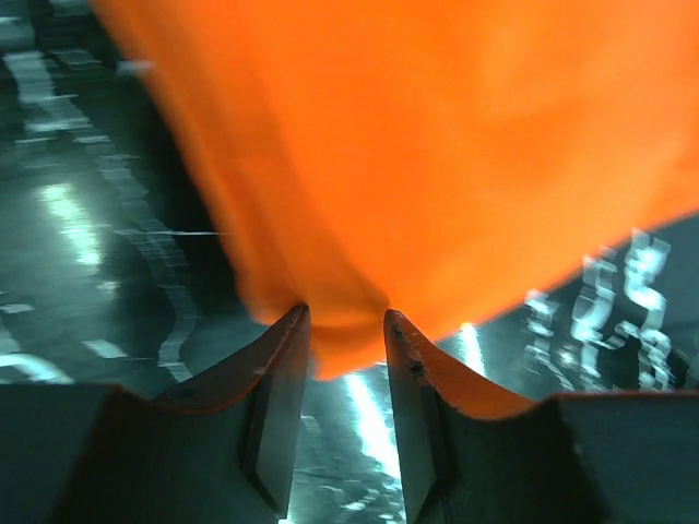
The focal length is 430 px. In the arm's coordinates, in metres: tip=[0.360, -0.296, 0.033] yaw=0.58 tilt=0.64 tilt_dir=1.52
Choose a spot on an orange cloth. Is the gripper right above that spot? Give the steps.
Orange cloth: at (426, 158)
Going straight down, the gripper lands at: (333, 306)
Error right in the picture: about 0.035 m
Error up in the picture: about 0.053 m
Picture right, in the arm's axes = (cos(yaw), sin(yaw)) = (cos(0.58), sin(0.58)) = (0.836, 0.548)
Picture up, in the arm's axes = (-sin(yaw), cos(yaw)) = (-0.548, 0.836)
Move = error right * picture right + error up * picture up = 0.035 * (0.836, 0.548) + 0.053 * (-0.548, 0.836) = (0.000, 0.063) m
Goal = tip + move = (0.360, -0.296) + (0.000, 0.063) = (0.360, -0.233) m
Length of the move = sqrt(0.000^2 + 0.063^2) = 0.063 m
Lined up (within 0.02 m)? 0.063 >= 0.02, so no
